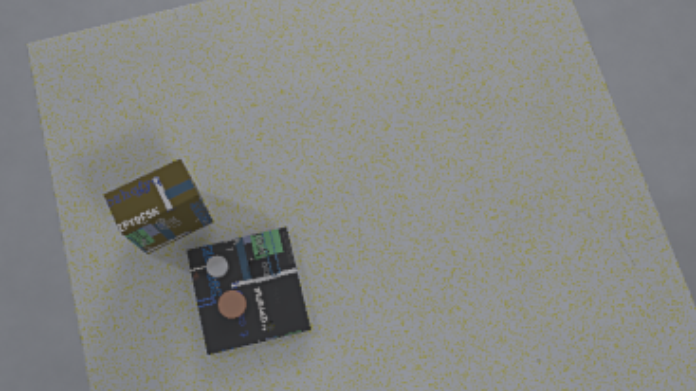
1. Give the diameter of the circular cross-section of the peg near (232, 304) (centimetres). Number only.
2.3
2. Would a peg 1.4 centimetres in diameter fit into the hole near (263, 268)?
yes
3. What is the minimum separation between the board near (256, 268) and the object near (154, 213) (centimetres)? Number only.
1.5
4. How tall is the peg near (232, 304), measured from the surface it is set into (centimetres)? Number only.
0.7
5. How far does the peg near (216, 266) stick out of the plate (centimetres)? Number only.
0.7
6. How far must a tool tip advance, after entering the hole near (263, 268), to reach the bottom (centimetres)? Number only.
0.6
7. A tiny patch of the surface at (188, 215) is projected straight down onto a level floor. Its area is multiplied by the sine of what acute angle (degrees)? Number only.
0
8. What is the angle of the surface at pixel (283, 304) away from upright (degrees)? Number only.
90
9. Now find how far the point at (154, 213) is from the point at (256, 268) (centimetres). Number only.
12.0
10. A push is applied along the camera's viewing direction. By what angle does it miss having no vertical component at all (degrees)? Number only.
75
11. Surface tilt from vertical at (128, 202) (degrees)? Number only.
90
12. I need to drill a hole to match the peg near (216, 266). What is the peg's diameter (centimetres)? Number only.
1.8
